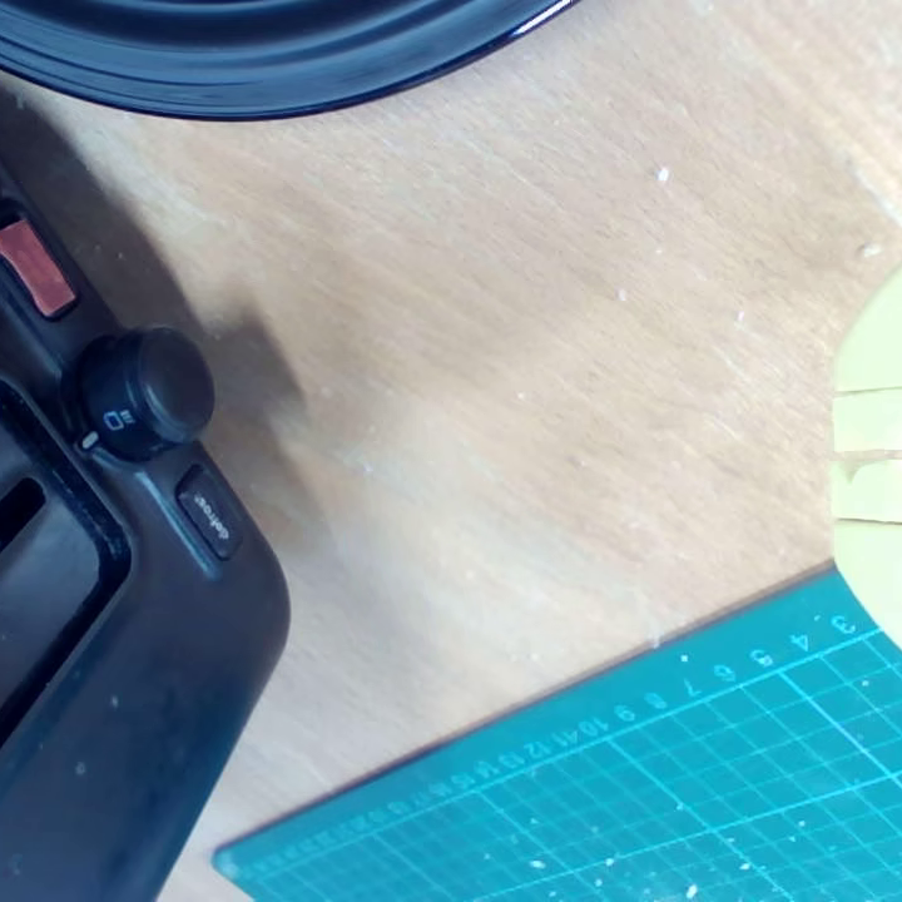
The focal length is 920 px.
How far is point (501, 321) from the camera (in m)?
0.282
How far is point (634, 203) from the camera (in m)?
0.249
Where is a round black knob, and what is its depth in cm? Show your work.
Location: (145, 386)
Opposite edges: (84, 413), (209, 372)
Apparent size = sqrt((209 - 84)^2 + (413 - 372)^2) = 132 px
Real size ≈ 3.9 cm
Distance from the camera = focal length * real size / apparent size = 920 * 3.9 / 132 = 27.2 cm
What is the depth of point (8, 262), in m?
0.252
